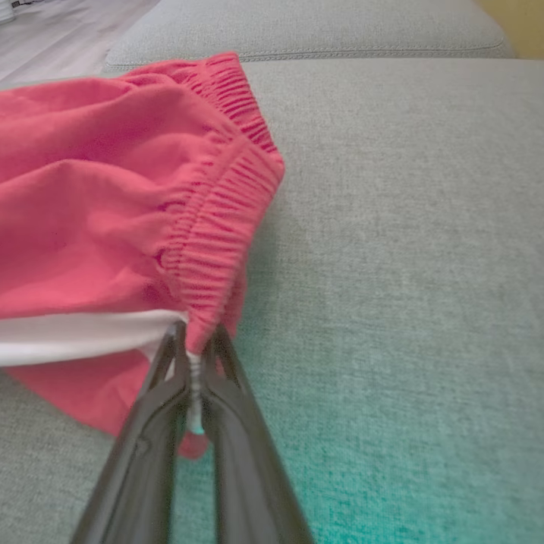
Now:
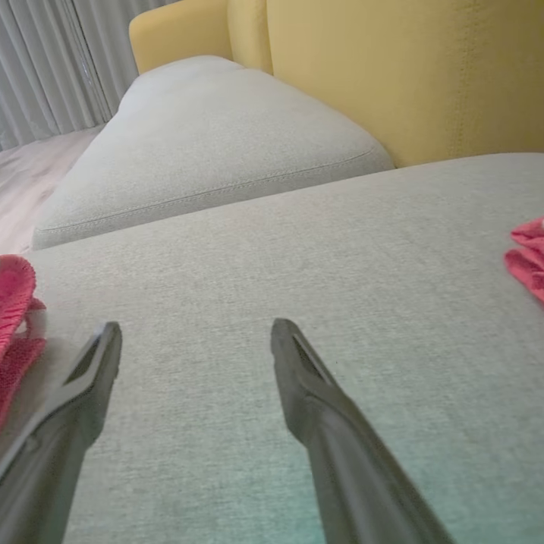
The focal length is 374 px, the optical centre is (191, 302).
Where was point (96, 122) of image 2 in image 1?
out of view
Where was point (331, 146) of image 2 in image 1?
[454, 29]
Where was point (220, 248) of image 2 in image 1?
[317, 85]
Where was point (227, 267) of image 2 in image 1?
[323, 100]
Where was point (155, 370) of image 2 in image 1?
hidden
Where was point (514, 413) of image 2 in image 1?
out of view
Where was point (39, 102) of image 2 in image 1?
out of view
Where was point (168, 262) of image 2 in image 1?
[257, 89]
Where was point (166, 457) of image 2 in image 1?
hidden
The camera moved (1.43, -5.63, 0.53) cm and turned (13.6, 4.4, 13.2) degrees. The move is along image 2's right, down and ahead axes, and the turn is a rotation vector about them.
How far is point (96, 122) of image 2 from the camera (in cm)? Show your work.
Same point in image 1: out of view, so can't triangulate
Estimated depth ≈ 332.7 cm
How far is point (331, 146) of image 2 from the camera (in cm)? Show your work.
Same point in image 1: (454, 29)
Lens distortion: too large to triangulate
Estimated depth ≈ 51.1 cm
